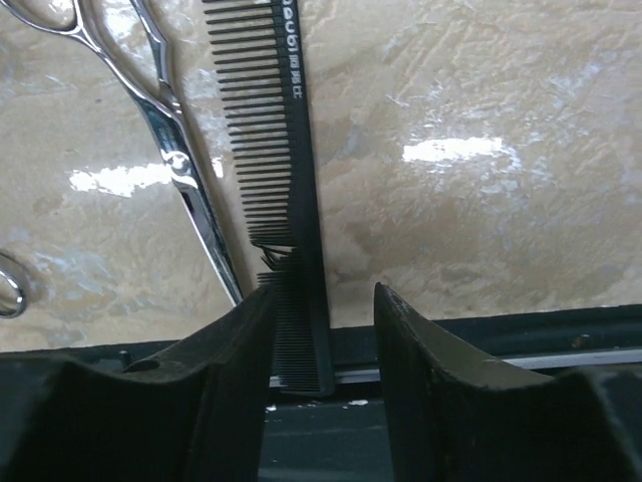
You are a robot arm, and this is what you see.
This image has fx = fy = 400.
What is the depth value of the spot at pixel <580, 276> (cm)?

15.8 centimeters

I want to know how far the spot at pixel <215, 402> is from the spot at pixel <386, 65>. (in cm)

10.9 centimeters

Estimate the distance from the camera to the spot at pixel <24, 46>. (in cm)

12.5 centimeters

